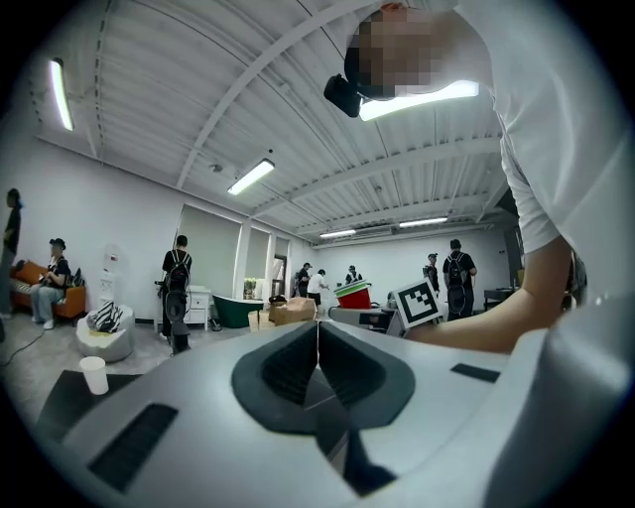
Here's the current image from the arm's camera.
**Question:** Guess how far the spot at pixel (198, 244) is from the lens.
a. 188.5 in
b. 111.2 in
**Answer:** b

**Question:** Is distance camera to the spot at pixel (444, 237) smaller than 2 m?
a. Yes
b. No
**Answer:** b

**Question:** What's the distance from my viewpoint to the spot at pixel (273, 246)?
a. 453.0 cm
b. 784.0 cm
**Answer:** a

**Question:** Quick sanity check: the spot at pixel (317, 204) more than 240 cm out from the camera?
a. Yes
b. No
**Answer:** a

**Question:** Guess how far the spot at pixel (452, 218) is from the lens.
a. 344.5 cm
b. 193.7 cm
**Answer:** a

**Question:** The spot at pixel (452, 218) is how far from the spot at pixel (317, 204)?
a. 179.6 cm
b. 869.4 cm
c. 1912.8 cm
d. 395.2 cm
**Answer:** d

